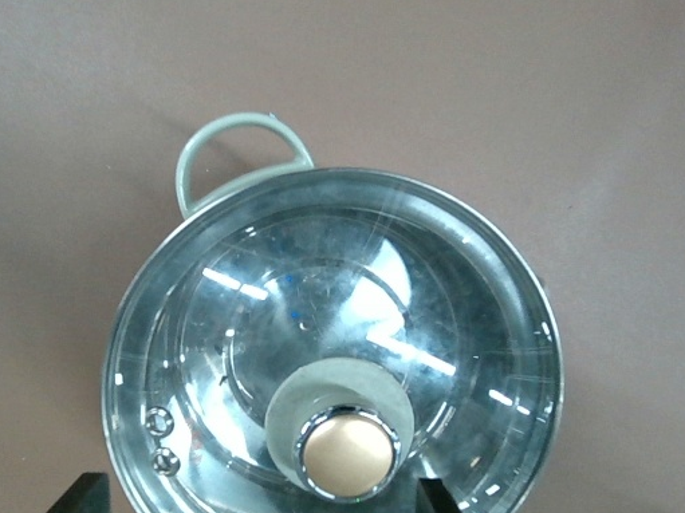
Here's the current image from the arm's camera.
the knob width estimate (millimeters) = 61
